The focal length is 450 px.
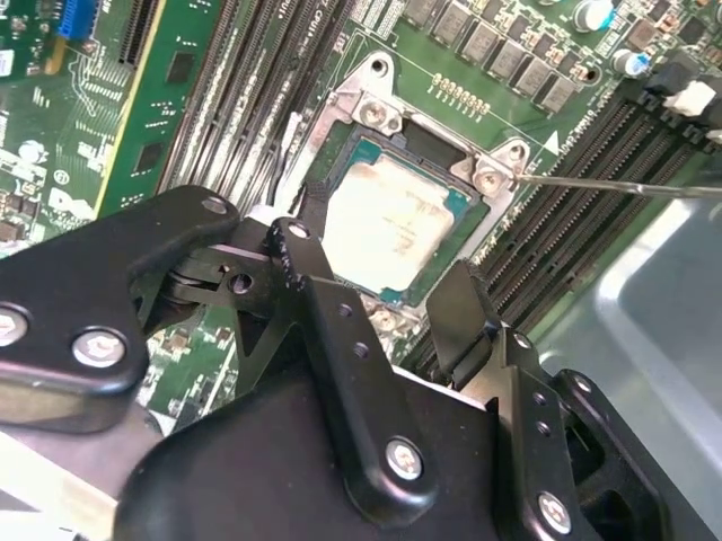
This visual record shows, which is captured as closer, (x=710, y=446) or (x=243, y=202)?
(x=710, y=446)

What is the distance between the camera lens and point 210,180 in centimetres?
15.9

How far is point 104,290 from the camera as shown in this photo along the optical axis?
0.067 m

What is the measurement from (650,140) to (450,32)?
8.0cm

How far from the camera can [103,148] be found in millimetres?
156

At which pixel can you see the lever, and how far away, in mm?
[632, 187], 110 mm

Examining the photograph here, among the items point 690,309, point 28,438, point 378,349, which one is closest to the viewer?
point 28,438

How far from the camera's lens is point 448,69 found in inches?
5.64

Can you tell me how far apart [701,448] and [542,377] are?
5.6 cm

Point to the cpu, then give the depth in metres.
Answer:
(389, 220), 0.161 metres

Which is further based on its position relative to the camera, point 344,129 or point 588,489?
point 344,129

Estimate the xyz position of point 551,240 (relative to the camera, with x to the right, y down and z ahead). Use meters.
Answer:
(0.074, -0.011, 0.171)

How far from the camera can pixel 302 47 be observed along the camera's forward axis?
0.139 meters

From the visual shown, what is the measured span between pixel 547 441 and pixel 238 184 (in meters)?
0.127

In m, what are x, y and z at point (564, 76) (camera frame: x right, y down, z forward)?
(0.067, -0.063, 0.144)

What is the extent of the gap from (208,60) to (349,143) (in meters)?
0.051

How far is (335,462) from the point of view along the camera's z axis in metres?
0.064

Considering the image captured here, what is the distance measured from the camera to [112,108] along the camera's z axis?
0.149 meters

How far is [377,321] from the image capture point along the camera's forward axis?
184 mm
